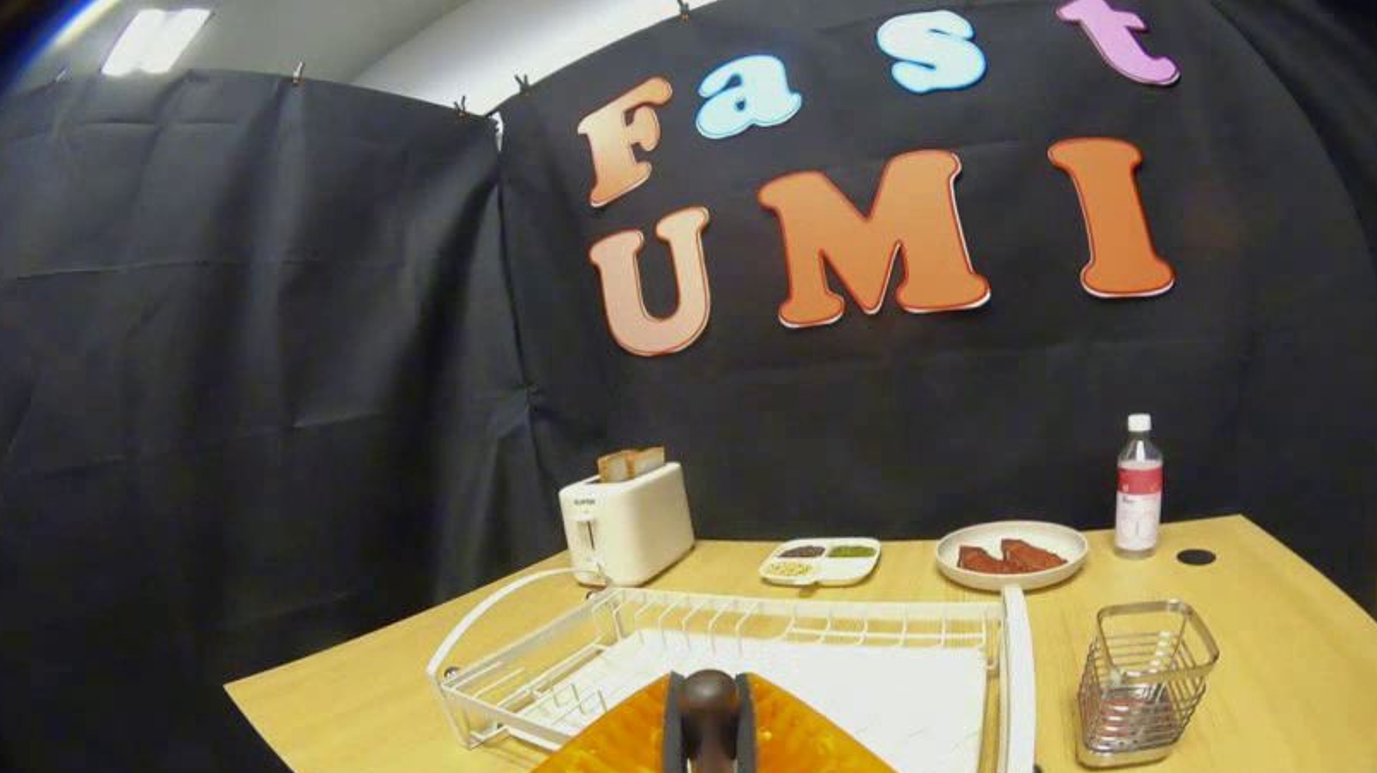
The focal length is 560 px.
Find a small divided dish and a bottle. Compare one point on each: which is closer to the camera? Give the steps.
Small divided dish: pixel (820, 563), depth ≈ 72.0 cm
Bottle: pixel (1139, 487), depth ≈ 52.0 cm
Comparison: 52.0 < 72.0
Closer to the camera: bottle
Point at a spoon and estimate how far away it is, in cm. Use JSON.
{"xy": [709, 701], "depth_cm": 11.8}
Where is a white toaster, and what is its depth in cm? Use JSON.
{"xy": [625, 518], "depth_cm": 71.8}
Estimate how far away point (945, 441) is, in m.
0.831
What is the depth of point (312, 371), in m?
0.898
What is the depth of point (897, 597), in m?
0.600
